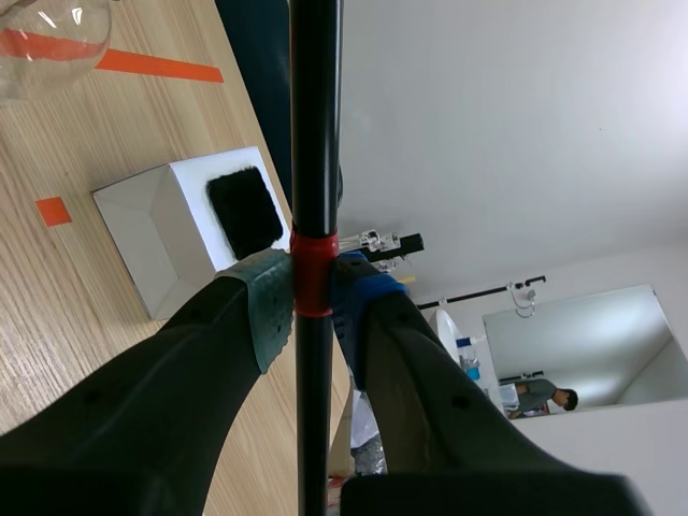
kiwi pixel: no kiwi in this image
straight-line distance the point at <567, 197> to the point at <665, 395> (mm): 1261
